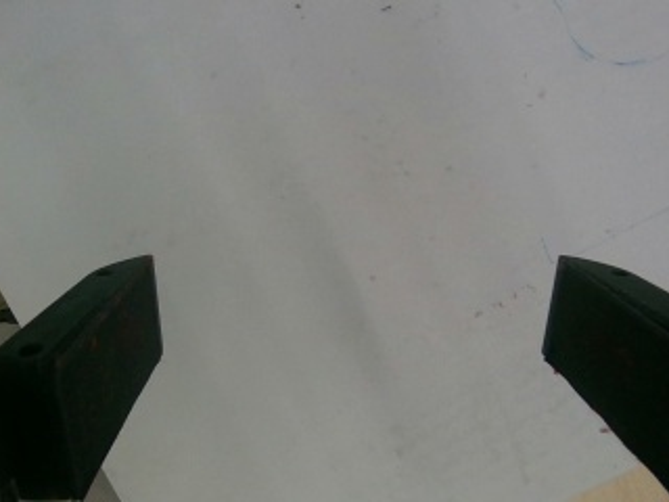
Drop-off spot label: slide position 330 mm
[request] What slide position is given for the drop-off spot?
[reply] The drop-off spot's slide position is 330 mm.
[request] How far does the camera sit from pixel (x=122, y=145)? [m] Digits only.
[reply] 0.208
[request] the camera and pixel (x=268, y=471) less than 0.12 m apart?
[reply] no
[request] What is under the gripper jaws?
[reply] A white, marked surface is under the gripper jaws.
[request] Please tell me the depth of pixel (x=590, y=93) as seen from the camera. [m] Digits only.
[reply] 0.228
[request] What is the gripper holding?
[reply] Nothing
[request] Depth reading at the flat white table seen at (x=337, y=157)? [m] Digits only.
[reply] 0.219
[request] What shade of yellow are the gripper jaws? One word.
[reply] Black
